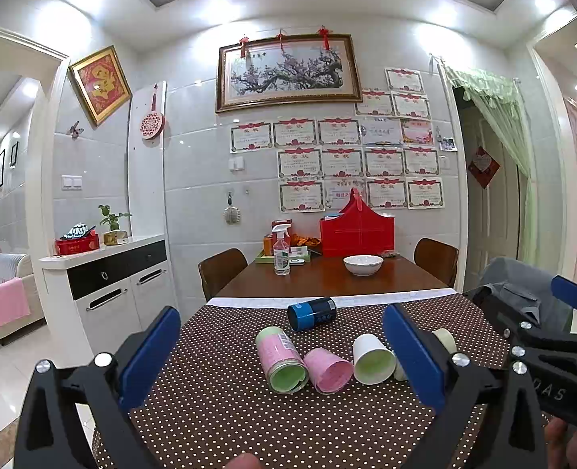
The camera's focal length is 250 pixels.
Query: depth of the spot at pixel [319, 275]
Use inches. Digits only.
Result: 40.3
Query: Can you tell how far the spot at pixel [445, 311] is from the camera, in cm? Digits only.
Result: 56.1
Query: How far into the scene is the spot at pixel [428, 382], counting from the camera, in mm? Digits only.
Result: 65
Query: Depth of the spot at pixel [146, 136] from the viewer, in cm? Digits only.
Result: 151.7
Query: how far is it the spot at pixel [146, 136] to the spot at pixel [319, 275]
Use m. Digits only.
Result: 1.574
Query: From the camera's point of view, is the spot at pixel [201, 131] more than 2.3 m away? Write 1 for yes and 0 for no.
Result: 0
